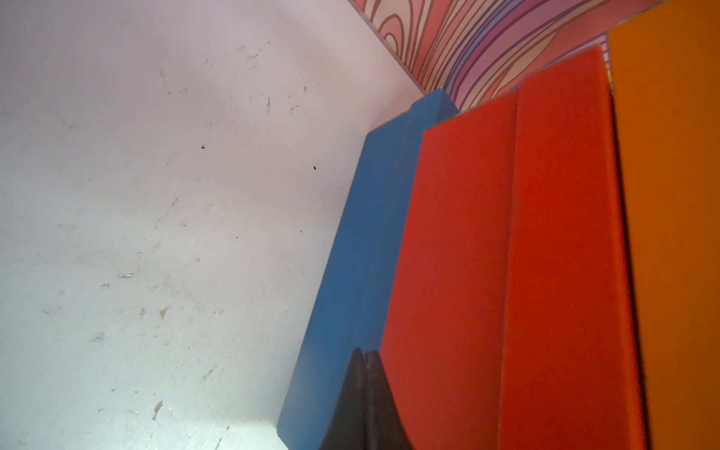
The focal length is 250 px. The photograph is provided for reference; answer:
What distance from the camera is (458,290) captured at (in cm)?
15.8

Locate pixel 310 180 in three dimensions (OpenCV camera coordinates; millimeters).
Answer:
(-57, -43, 283)

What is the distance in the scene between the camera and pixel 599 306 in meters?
0.108

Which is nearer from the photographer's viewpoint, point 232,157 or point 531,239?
point 531,239

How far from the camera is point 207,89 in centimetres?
22.5

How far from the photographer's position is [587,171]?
0.132m

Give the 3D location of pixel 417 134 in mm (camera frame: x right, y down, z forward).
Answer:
(59, -84, 263)

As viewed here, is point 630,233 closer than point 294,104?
Yes

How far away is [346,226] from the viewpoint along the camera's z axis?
0.290 m

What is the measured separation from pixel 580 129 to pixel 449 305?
12.1cm

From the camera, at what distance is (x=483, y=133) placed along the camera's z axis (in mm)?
195

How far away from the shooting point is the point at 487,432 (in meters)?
0.119

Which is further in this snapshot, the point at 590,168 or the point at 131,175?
the point at 131,175

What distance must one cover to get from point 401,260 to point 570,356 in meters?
0.114

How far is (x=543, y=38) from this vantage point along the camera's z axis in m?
0.373

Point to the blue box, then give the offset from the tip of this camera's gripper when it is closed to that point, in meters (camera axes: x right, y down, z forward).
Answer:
(351,252), offset (-0.010, -0.020, 0.167)

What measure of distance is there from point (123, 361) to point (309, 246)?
0.161m

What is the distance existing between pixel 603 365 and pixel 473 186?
0.114 metres
